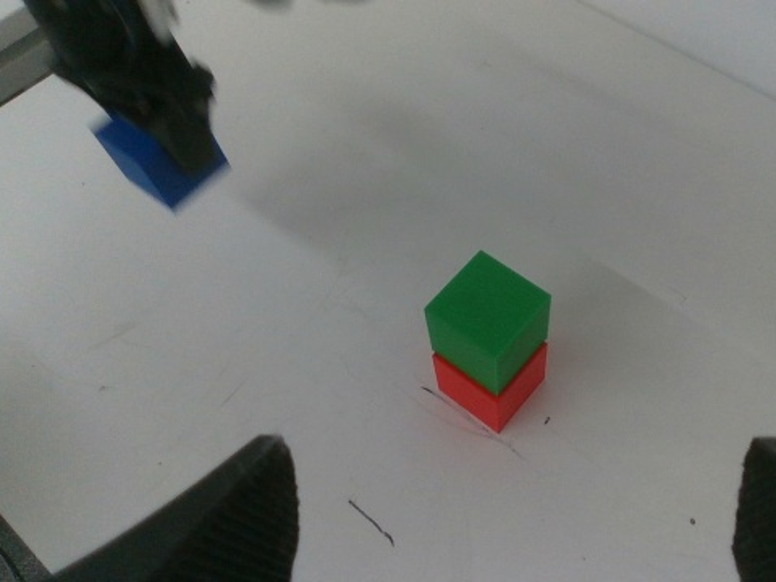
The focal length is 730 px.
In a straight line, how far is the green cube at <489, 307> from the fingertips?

269 mm in a straight line.

